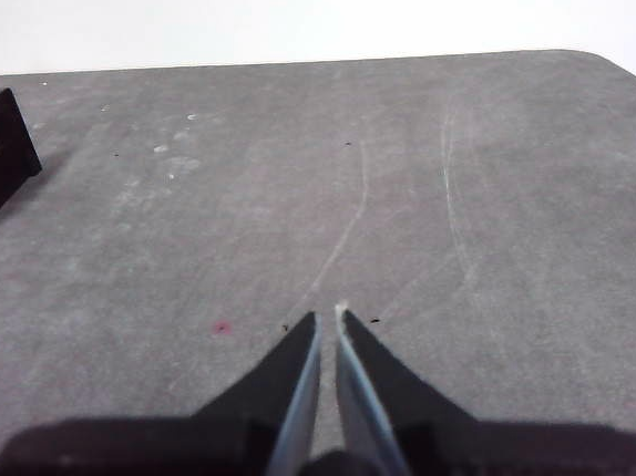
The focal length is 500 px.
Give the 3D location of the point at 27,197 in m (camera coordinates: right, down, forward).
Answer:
(-0.246, -0.034, 0.431)

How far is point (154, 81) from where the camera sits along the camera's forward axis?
2.225 feet

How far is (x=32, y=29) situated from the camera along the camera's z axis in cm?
69.2

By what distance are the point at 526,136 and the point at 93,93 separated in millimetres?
522

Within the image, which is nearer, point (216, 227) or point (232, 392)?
point (232, 392)

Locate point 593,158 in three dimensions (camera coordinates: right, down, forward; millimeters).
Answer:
(247, -71, 443)

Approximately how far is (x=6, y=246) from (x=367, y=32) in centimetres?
53.4

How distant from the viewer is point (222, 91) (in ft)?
2.075

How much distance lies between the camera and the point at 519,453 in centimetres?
5.3

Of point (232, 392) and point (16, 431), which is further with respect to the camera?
point (16, 431)

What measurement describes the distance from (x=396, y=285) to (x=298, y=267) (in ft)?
0.219

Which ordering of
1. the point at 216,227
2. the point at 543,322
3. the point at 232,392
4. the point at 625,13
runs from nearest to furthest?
the point at 232,392, the point at 543,322, the point at 216,227, the point at 625,13

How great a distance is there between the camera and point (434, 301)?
0.997 feet

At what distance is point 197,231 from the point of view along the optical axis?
376 mm

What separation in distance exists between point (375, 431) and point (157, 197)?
373 millimetres

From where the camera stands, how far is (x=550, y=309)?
0.293 meters

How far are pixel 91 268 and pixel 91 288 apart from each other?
22 mm

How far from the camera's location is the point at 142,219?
394 mm

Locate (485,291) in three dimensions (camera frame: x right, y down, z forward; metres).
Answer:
(0.104, 0.033, 0.309)

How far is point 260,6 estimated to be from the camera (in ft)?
2.221

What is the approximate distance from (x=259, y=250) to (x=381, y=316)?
10.5 centimetres

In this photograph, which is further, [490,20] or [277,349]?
[490,20]

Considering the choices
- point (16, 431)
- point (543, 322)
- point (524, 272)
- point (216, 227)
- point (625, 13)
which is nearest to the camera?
point (16, 431)
